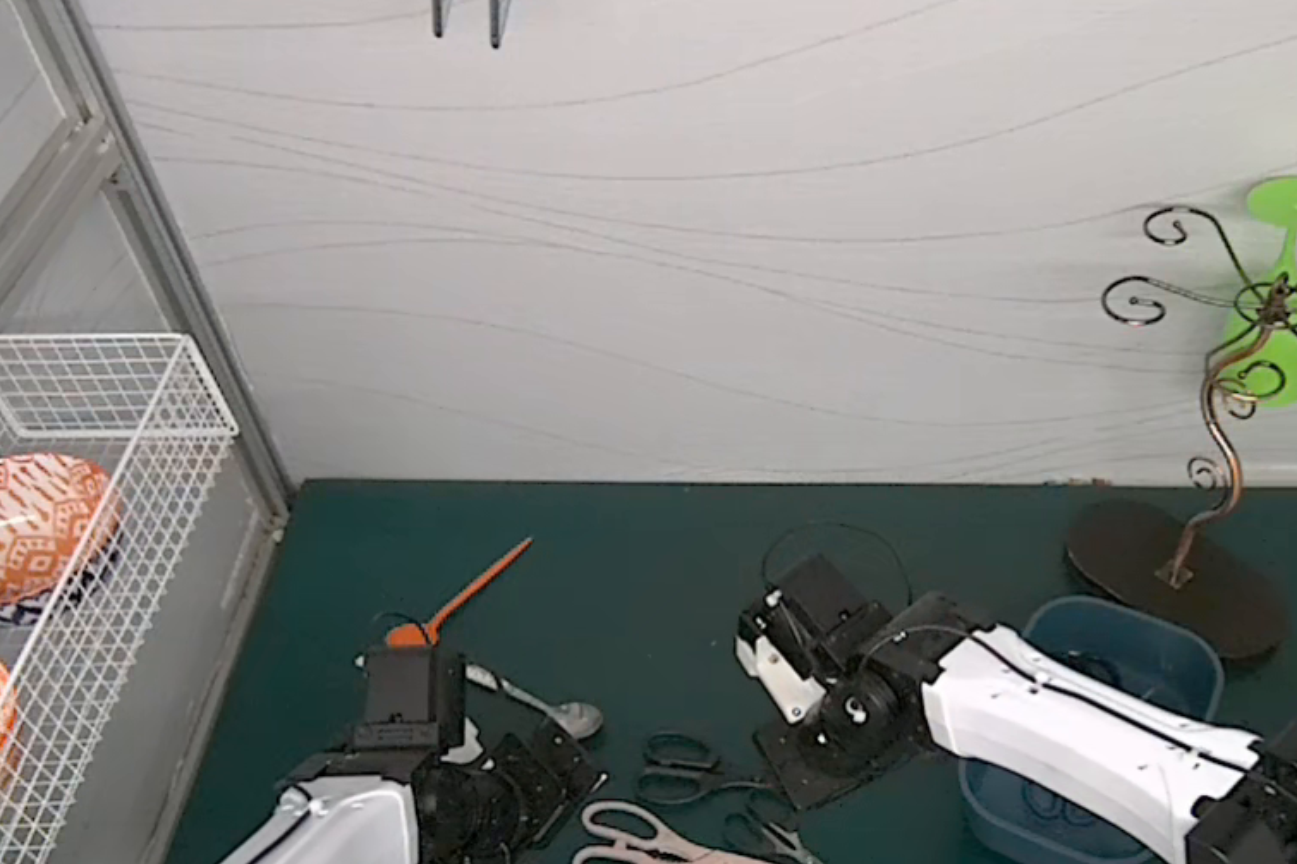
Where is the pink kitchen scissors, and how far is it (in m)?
(626, 847), 0.984 m
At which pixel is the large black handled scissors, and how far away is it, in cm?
(693, 772), 102.9 cm
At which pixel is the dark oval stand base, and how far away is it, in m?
(1225, 598), 1.128 m
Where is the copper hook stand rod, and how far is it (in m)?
(1273, 313), 0.916 m
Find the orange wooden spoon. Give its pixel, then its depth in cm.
(485, 579), 116.2 cm
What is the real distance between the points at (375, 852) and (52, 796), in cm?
16.2
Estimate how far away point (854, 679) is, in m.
0.72
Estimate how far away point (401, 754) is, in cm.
70.1
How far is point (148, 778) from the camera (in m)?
1.04
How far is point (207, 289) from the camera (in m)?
1.08
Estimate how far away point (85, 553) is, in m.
0.66
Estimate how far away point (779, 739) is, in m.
0.86
